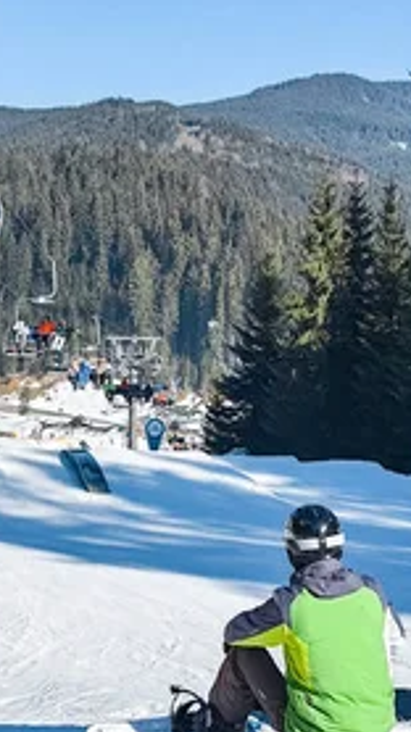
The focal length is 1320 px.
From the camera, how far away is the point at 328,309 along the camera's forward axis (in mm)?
44978

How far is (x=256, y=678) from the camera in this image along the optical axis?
22.1 feet

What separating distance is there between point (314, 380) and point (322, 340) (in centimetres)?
142

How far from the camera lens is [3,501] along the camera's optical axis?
19.9 meters

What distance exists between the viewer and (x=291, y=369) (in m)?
47.0

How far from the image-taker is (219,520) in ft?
63.2

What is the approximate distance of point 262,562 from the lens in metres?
16.5

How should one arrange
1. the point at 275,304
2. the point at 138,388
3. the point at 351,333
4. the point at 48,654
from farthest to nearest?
1. the point at 275,304
2. the point at 351,333
3. the point at 138,388
4. the point at 48,654

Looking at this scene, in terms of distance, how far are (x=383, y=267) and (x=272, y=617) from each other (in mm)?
36131

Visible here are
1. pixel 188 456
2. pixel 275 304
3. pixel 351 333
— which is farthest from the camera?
pixel 275 304

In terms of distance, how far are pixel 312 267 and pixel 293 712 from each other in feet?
137

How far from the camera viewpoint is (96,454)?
2229 cm

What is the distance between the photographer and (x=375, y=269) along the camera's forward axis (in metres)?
42.6

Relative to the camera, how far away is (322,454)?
43.8 metres

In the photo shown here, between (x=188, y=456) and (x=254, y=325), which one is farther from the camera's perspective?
(x=254, y=325)

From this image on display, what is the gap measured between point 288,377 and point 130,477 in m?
26.1

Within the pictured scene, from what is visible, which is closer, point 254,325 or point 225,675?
point 225,675

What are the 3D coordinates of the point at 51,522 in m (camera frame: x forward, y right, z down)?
(18.70, -2.17, 2.20)

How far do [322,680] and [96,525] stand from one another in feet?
41.1

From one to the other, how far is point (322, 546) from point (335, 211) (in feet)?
143

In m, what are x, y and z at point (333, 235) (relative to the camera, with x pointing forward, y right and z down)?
(48.77, 4.75, -4.86)

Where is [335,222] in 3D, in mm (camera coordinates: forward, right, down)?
(48705, 4847, -5341)

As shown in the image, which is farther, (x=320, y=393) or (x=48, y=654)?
(x=320, y=393)
